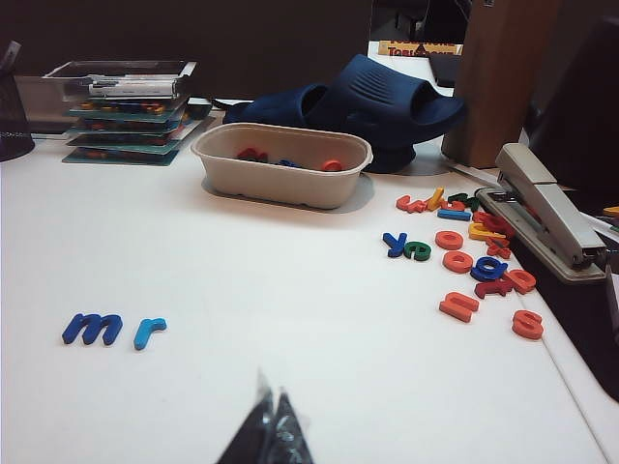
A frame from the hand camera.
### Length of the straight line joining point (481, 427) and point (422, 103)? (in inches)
15.2 inches

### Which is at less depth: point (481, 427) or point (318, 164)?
point (481, 427)

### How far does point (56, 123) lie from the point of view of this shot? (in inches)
25.5 inches

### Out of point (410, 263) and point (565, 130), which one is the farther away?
point (565, 130)

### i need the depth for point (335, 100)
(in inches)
19.9 inches

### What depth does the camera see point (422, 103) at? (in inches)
20.8 inches

